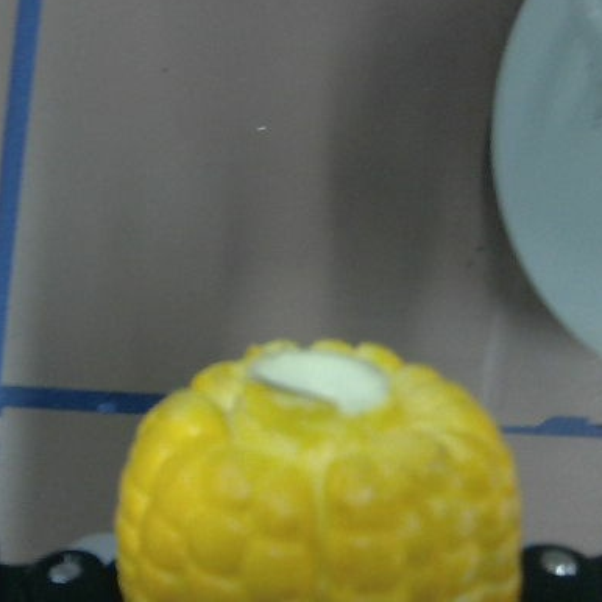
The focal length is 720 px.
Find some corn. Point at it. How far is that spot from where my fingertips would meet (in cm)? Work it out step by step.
Where the fingertips would meet: pixel (281, 489), depth: about 16.0 cm
Corn: pixel (323, 473), depth: about 9.3 cm
Ahead = object depth - fingertip depth = 9.3 - 16.0 = -6.7 cm
Right of the fingertips: about 0.0 cm
Down from the fingertips: about -2.6 cm
Straight-line distance = sqrt(ahead^2 + right^2 + down^2) = sqrt((-6.7)^2 + 0.0^2 + (-2.6)^2) = 7.2 cm
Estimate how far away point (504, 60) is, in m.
0.34
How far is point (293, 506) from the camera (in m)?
0.09
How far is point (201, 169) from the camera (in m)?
0.34
